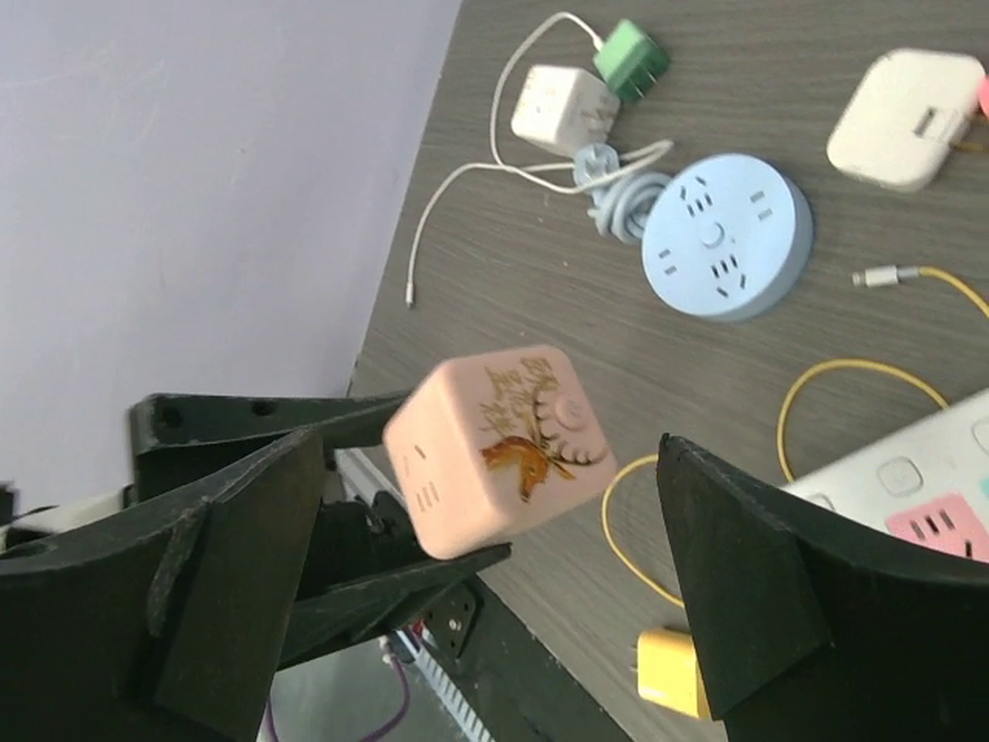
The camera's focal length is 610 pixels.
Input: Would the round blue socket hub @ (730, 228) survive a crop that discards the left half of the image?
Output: yes
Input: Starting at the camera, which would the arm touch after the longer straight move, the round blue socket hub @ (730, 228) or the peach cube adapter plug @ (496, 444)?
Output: the round blue socket hub
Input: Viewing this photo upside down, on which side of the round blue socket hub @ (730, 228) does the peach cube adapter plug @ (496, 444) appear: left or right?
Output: right
